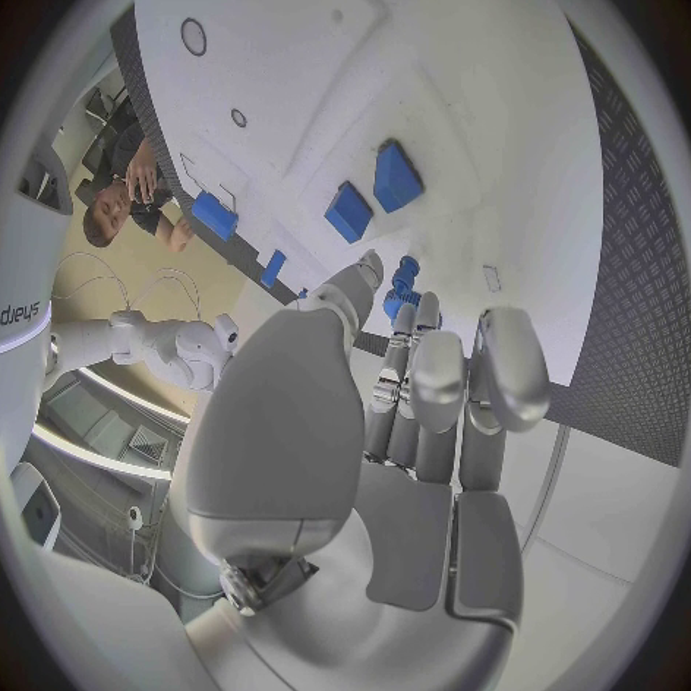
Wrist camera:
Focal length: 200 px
Operator: Pixel 513,268 is how far from the camera?
Robot: 3.3 inches
Operator: So how far is pixel 407,246 from pixel 378,239?
Robot: 0.9 inches
Operator: How far does pixel 378,239 lie from the point of view of this shot?
Robot: 5.2 inches
Operator: Pixel 407,246 — depth?
Robot: 4.8 inches
Operator: Find the distance between pixel 407,273 and the camera.
Robot: 4.4 inches
